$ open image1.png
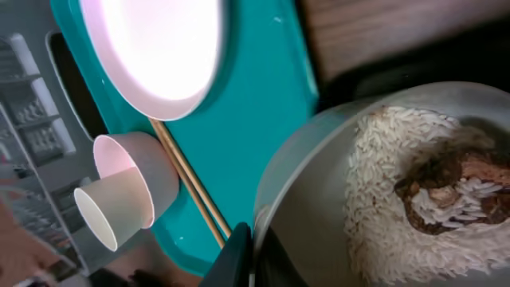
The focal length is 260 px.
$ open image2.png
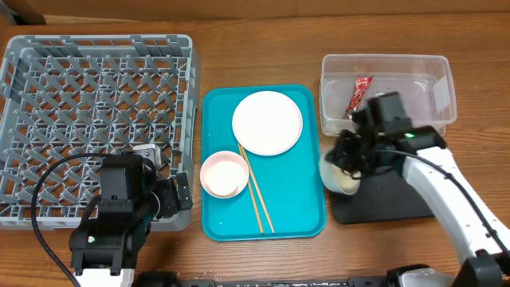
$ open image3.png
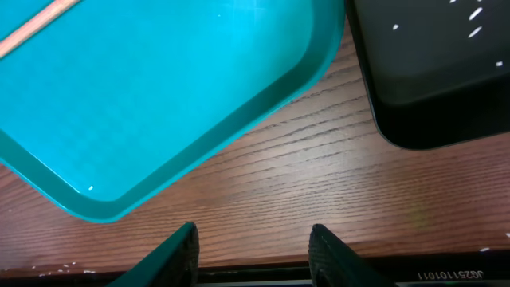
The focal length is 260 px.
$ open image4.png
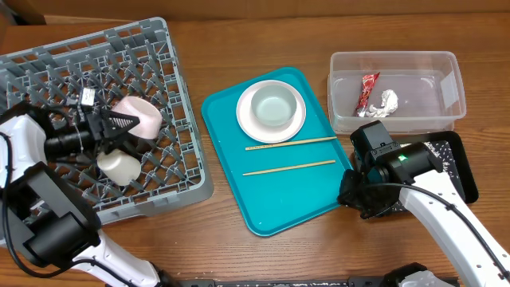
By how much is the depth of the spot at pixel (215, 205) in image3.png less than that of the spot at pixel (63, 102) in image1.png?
9.3cm.

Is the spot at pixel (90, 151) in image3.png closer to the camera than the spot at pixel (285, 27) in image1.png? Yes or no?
No.

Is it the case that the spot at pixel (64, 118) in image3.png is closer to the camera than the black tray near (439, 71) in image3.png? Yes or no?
No.

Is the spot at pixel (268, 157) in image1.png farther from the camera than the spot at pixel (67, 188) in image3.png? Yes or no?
No.

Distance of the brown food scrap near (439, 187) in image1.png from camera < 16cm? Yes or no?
Yes.

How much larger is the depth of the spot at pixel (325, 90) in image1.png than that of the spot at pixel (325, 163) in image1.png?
5.5cm.

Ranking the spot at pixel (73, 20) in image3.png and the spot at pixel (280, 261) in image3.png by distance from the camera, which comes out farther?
The spot at pixel (280, 261) in image3.png.

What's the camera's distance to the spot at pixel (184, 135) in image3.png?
20.8cm.

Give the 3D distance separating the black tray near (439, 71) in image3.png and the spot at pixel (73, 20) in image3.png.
24.0cm.

